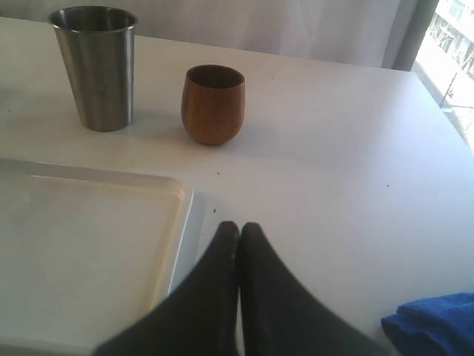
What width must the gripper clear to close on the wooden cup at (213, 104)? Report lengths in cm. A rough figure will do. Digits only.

7

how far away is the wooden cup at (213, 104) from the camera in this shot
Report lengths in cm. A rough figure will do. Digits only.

40

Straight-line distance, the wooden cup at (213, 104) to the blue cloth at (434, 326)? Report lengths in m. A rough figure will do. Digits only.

0.28

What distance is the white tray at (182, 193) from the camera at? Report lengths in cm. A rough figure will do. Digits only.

36

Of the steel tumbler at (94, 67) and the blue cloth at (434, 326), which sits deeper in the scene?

steel tumbler

